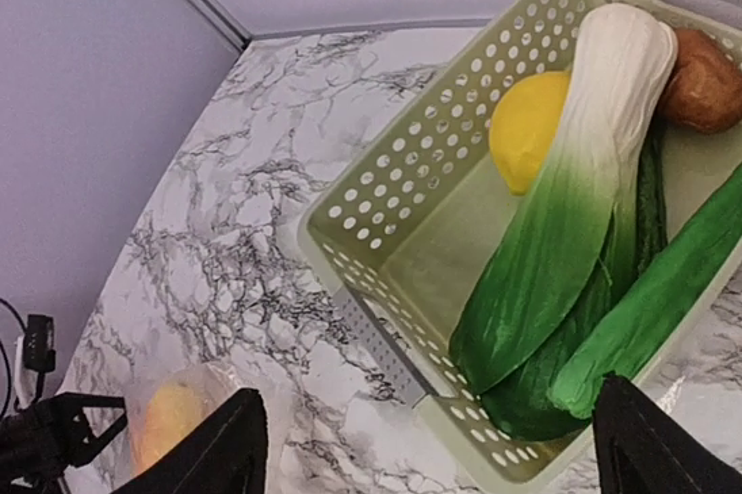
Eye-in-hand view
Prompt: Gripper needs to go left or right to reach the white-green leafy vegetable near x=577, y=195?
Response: right

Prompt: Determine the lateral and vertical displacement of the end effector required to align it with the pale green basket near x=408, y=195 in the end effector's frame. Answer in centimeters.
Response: 1.0 left, 6.5 down

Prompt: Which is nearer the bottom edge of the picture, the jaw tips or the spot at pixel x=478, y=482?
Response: the spot at pixel x=478, y=482

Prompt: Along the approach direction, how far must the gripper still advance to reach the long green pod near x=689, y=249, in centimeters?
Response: 9.3

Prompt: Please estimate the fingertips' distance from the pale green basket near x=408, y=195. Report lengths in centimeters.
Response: 23.3

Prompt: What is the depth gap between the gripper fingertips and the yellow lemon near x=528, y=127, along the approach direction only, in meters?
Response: 0.195

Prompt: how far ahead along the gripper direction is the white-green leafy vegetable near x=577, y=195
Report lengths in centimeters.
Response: 13.0

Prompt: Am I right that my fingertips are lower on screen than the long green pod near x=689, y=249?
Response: yes

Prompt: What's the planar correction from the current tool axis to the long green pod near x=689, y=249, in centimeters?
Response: 12.2 right, 2.5 down

